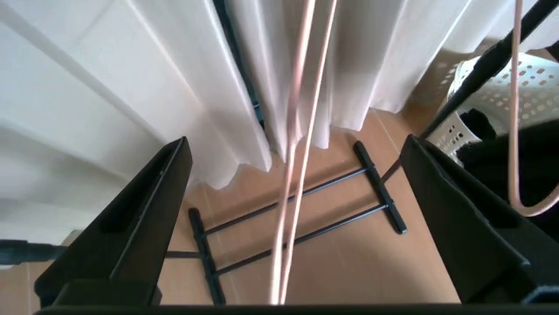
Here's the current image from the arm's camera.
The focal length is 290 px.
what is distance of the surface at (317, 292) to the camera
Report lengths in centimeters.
105.5 centimeters
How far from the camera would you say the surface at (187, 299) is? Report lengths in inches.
43.1 inches
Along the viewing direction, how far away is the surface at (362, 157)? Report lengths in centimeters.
118.0 centimeters
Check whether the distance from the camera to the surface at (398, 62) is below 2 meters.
Yes
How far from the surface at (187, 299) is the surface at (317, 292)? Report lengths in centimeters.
50.1 centimeters
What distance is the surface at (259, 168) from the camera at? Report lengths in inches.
46.8 inches
